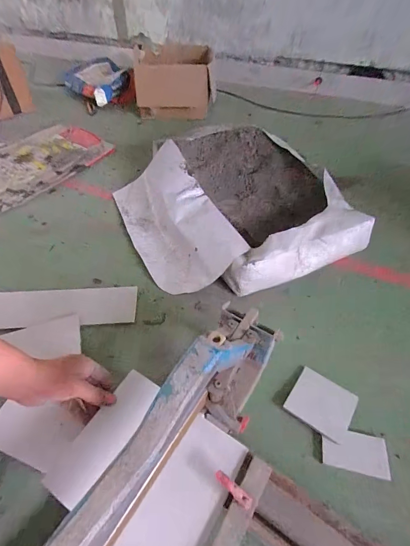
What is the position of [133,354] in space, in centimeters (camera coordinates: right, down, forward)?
(-14.8, 16.8, 61.6)

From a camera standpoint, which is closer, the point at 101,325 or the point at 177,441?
the point at 177,441

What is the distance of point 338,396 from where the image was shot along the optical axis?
0.552 meters

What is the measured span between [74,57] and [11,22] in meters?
0.495

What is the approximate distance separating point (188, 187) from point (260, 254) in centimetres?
31.1

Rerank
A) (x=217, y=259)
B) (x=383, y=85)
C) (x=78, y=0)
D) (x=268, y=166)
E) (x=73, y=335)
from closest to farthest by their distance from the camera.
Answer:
(x=73, y=335), (x=217, y=259), (x=268, y=166), (x=383, y=85), (x=78, y=0)

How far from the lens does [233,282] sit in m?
0.688

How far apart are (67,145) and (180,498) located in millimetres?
1231

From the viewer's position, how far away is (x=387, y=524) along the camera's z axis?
0.442 metres

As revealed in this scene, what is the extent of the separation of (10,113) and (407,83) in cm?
187.5

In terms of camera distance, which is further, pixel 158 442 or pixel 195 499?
pixel 195 499

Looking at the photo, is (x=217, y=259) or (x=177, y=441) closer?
(x=177, y=441)

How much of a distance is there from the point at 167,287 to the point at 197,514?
441mm

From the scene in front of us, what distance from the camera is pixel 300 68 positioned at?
163.5 centimetres

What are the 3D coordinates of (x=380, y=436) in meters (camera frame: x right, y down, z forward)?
(0.295, 0.276, 0.518)

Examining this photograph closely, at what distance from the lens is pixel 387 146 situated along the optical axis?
1600 mm

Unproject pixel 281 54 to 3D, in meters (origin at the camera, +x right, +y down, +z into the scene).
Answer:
(0.401, -1.150, 1.619)

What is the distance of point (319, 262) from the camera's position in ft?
2.506

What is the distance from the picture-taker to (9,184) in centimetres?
102.0

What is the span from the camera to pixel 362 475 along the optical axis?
480mm

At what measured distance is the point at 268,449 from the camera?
51.6 cm

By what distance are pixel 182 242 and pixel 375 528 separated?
2.128ft

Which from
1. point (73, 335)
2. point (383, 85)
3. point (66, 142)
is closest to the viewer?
point (73, 335)
